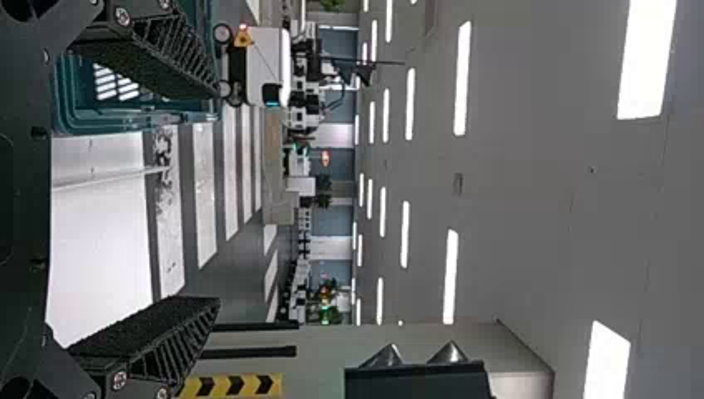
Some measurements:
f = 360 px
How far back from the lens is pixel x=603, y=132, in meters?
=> 2.10 m
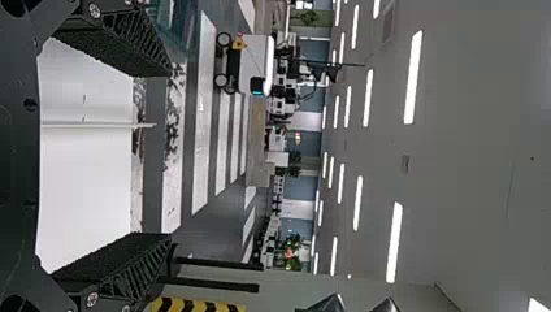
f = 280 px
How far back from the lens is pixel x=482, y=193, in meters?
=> 2.35 m
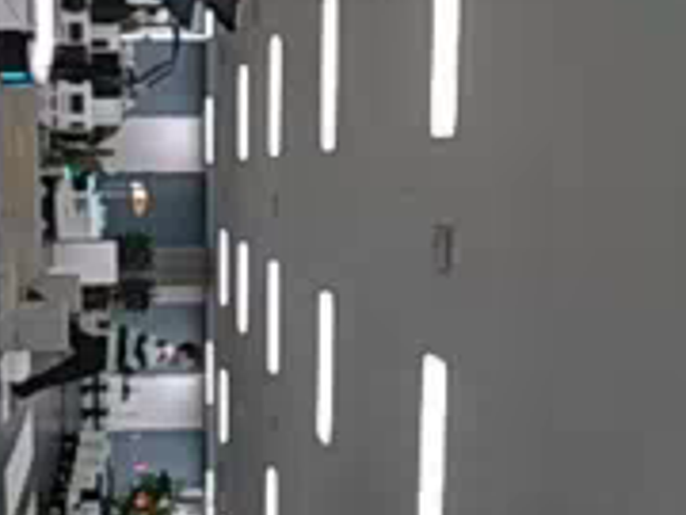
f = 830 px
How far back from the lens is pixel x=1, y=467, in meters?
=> 6.22 m
